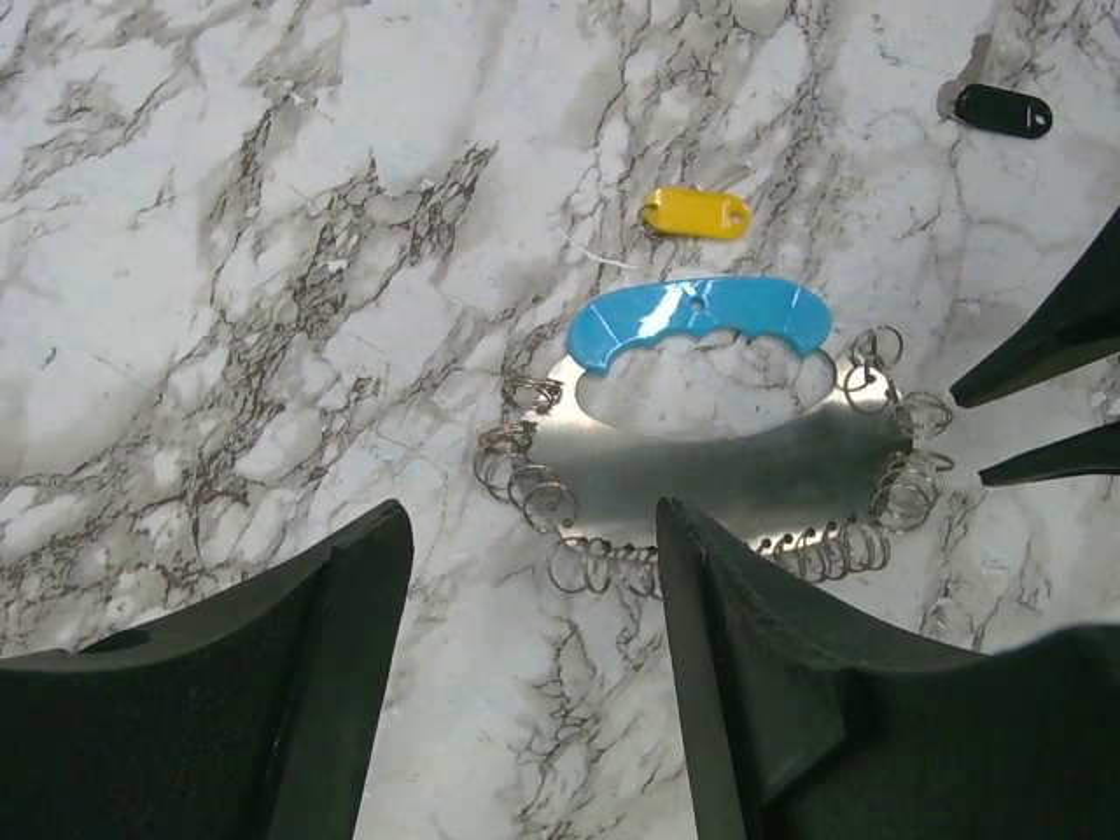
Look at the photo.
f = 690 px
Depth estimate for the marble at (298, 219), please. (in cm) 30.8
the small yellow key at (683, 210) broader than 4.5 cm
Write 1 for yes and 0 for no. 0
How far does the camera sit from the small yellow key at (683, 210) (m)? 0.309
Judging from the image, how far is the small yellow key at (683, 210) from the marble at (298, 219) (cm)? 17.4
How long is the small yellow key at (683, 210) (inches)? 1.9
